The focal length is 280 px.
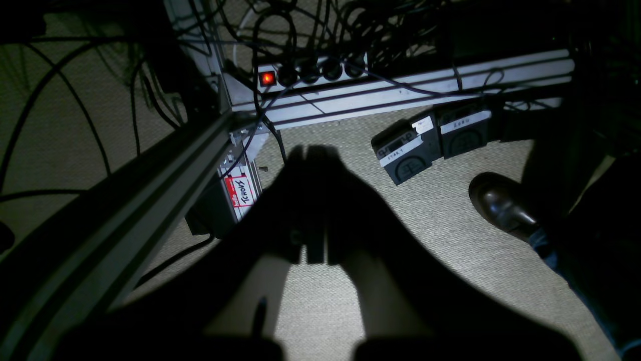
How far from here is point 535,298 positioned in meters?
0.892

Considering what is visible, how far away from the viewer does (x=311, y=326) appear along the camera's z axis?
3.018ft

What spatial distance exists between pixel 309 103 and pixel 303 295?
60.4 centimetres

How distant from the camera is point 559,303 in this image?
0.905 m

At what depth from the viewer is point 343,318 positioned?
915 mm

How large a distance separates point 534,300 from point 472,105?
763mm

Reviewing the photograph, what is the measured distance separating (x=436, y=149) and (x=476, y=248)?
0.372 m

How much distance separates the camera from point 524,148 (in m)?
0.652

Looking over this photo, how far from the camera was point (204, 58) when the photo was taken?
479 millimetres

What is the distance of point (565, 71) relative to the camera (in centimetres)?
51.0

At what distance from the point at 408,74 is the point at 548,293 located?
0.892 metres

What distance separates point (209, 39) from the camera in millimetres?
469

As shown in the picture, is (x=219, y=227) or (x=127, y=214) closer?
(x=127, y=214)

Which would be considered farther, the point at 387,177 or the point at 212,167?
the point at 387,177

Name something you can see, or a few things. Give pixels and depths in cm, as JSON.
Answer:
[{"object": "frame beam", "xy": [125, 200], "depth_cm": 23.3}, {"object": "shoe", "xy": [501, 203], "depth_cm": 63.6}]

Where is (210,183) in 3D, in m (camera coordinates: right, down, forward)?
(-0.233, 0.005, 0.585)

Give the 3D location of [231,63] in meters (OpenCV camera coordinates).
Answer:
(-0.163, -0.214, 0.504)

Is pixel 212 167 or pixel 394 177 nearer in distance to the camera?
pixel 212 167
